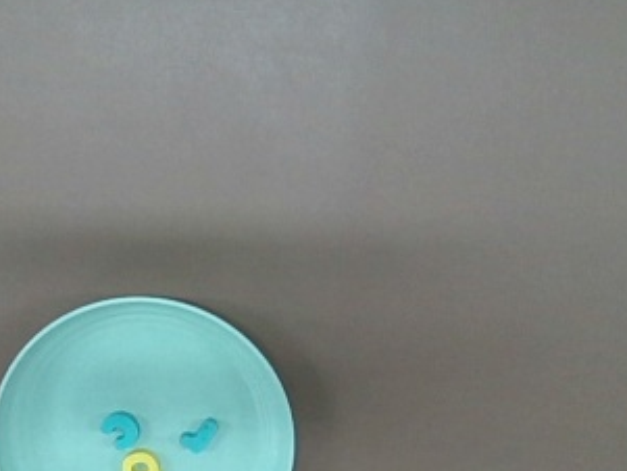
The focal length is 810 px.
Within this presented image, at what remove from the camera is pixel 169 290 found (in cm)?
51.6

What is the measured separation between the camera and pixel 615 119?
0.535m

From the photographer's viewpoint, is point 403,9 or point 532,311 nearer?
point 403,9

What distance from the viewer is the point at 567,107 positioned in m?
0.530

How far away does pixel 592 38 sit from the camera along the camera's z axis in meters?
0.525

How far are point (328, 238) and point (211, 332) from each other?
95mm

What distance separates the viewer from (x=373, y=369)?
1.772 ft

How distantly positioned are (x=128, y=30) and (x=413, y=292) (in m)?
0.244

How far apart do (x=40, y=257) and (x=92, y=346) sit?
67 millimetres

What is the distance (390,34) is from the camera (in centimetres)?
51.0

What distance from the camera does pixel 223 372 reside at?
52.1 centimetres

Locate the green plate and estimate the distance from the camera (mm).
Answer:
(142, 438), 523 mm

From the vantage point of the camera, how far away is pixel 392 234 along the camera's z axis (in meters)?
0.528

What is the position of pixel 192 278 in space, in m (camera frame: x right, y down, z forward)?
(-0.078, 0.028, 0.516)

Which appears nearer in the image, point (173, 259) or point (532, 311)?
point (173, 259)

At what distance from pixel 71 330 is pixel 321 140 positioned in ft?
0.649

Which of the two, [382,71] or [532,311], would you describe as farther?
[532,311]

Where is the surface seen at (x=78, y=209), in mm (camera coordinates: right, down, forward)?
(-150, -17, 501)
